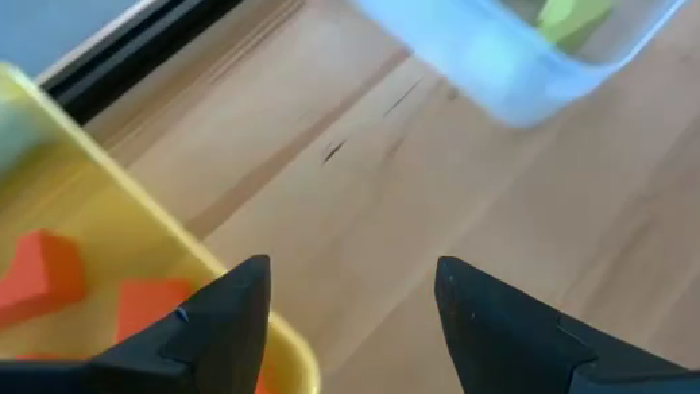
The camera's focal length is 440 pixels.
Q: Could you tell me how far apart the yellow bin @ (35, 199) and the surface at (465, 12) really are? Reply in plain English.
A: Just about 0.228 m.
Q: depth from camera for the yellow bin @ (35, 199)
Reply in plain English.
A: The camera is 0.213 m from the yellow bin @ (35, 199).
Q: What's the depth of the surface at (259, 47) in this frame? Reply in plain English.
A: About 0.249 m.
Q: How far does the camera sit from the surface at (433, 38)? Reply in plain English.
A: 0.230 m, roughly.
